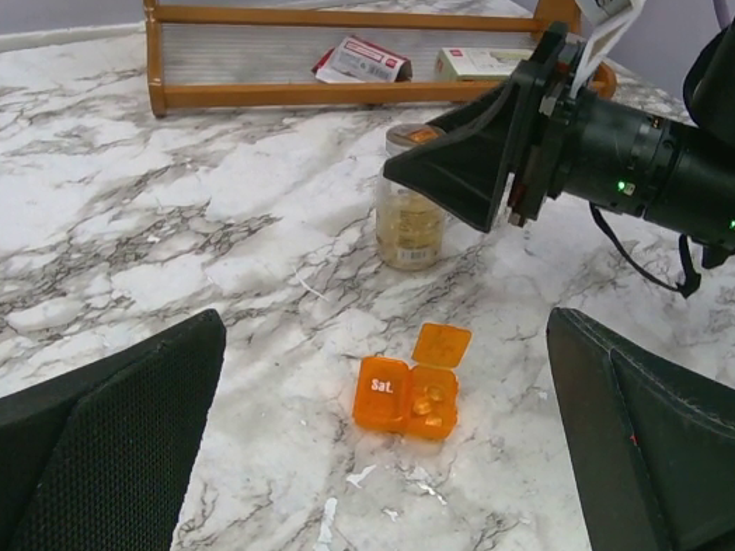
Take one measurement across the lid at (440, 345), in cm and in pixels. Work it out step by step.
True span ≈ 2.8 cm
Edges: (418, 340), (464, 351)
Span in pixels = sqrt((464 - 418)^2 + (351 - 340)^2) = 47 px
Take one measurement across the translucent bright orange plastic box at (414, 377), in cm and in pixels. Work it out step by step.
True span ≈ 5.7 cm
Edges: (361, 369), (458, 385)
Span in pixels = sqrt((458 - 361)^2 + (385 - 369)^2) = 98 px
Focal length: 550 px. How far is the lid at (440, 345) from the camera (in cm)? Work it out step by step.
Depth = focal length * true span / span in pixels = 550 * 2.8 / 47 = 32.8 cm
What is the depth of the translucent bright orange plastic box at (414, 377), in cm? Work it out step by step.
Depth = focal length * true span / span in pixels = 550 * 5.7 / 98 = 32.0 cm
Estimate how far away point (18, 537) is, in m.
0.07
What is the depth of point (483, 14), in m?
0.79
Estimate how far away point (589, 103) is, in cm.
29.2
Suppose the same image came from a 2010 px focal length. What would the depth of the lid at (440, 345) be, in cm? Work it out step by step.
Depth = focal length * true span / span in pixels = 2010 * 2.8 / 47 = 119.7 cm
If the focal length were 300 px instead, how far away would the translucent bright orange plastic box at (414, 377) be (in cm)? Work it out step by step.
Depth = focal length * true span / span in pixels = 300 * 5.7 / 98 = 17.4 cm
